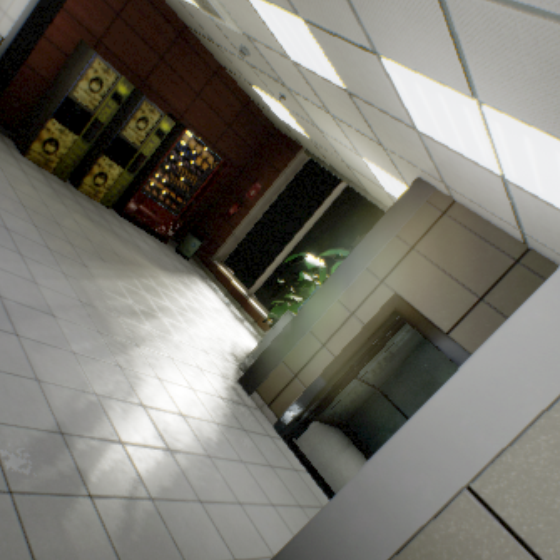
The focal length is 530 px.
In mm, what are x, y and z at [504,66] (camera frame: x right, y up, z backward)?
(1224, 1151, -3133)

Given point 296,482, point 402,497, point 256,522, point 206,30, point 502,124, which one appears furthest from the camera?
point 206,30

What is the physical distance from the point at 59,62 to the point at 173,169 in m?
2.46

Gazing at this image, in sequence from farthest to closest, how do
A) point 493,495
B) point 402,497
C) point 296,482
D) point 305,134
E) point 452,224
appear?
point 305,134, point 452,224, point 296,482, point 402,497, point 493,495

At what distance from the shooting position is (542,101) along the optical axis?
313 centimetres

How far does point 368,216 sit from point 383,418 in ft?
12.6

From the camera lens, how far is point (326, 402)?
6.28 meters

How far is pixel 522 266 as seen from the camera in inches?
215

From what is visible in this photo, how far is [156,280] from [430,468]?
6686 millimetres

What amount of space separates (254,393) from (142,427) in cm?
264

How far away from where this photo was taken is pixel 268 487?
15.4 feet

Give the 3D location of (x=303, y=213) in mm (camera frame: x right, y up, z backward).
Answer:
(457, 1282, -10970)

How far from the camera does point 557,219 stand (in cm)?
438

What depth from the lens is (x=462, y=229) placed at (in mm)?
5951

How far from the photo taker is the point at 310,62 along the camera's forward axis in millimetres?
5891

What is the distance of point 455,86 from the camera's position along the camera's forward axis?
3.78 metres

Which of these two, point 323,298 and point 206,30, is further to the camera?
point 206,30

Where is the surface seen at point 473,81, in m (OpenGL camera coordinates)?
(1.20, 1.21, -3.53)

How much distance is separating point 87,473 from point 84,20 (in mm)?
7807

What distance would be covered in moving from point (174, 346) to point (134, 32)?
582 cm

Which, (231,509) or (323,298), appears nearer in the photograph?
(231,509)

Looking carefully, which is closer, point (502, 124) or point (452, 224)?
point (502, 124)

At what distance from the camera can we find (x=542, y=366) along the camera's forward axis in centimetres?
178
